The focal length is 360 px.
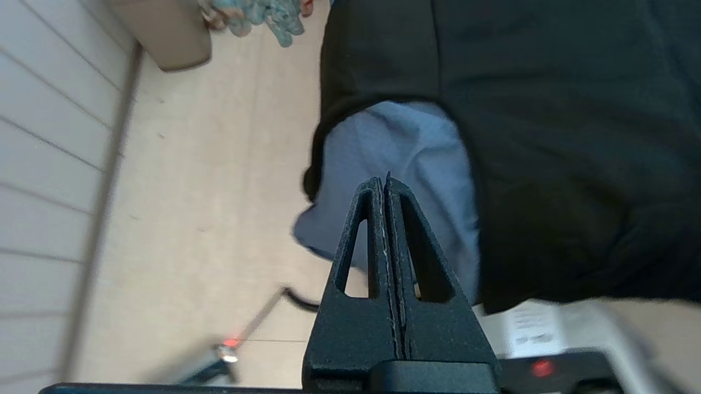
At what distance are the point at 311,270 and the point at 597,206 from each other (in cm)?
68.6

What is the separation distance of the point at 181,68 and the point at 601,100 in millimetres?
1135

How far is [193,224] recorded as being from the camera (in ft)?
3.167

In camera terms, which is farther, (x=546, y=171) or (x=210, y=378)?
(x=210, y=378)

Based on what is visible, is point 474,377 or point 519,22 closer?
point 474,377

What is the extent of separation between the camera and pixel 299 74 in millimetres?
1107

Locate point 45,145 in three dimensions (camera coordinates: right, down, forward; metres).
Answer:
(-0.704, -0.131, 0.814)

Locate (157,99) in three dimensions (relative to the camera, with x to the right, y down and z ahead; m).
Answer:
(-0.599, -0.316, 1.094)

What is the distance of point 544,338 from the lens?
2.002ft

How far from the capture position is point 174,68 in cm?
111.2

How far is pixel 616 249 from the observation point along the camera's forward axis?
1.252ft

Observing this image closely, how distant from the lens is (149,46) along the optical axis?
1.017m

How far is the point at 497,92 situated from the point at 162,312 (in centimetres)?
91.2

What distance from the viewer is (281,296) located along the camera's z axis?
90.5 centimetres

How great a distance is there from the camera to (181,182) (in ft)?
3.303

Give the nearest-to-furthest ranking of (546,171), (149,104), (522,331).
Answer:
(546,171), (522,331), (149,104)

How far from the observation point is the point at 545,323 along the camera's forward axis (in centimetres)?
61.5

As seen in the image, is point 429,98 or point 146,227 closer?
point 429,98

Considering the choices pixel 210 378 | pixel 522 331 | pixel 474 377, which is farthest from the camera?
pixel 210 378

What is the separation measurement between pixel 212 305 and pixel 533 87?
33.42 inches

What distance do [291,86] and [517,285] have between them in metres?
0.898

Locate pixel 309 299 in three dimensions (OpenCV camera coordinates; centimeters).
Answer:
(-10.6, 24.8, 90.3)

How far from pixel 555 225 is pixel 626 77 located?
18.5 cm
